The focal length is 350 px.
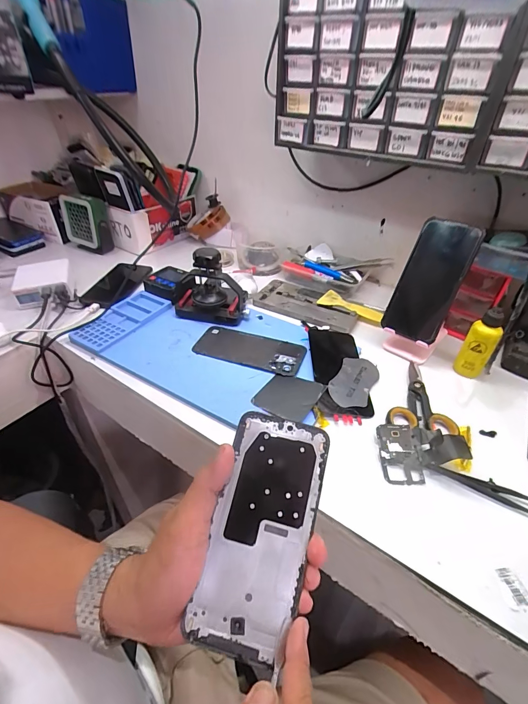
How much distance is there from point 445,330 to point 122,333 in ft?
1.680

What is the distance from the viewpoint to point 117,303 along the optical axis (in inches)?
22.62

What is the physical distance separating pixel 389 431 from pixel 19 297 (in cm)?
61.0

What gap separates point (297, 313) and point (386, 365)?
0.173m

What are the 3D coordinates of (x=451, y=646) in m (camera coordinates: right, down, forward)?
(0.174, 0.273, 0.322)

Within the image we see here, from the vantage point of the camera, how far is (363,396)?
0.445 metres

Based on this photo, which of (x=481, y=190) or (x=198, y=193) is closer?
(x=481, y=190)

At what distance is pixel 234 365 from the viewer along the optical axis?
48.0 cm

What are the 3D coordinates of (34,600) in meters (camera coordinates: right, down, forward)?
(-0.177, 0.191, 0.267)

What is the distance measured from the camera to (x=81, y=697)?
239mm

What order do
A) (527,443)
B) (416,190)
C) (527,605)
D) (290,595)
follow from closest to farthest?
(290,595)
(527,605)
(527,443)
(416,190)

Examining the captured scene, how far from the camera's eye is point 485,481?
0.353 meters

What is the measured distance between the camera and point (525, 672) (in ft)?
0.904

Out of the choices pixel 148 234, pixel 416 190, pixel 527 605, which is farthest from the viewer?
pixel 148 234

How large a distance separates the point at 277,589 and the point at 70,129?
111.2 cm

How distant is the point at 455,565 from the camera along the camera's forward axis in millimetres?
298

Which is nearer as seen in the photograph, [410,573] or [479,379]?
[410,573]

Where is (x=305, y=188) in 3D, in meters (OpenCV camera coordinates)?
(0.083, -0.326, 0.692)

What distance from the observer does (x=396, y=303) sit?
505mm

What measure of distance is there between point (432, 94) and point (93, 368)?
560 millimetres

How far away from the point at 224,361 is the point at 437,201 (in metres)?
0.440

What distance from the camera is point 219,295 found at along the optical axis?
553 millimetres
